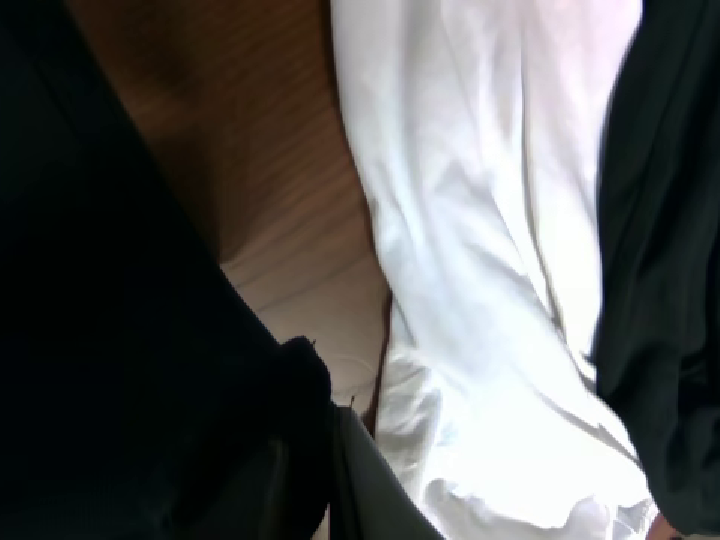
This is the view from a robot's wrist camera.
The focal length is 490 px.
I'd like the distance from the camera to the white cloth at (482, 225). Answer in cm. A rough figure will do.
21 centimetres
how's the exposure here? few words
uneven, dark left, blown-out whites lower right
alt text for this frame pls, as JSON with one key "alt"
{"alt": "Close-up of white and black fabric on a brown wood-grain surface, with a large dark shape filling the left side"}
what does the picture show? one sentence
A close view of a rumpled white cloth lying next to black fabric on a brown wooden-looking surface, with a big, very dark shape covering much of the left side.
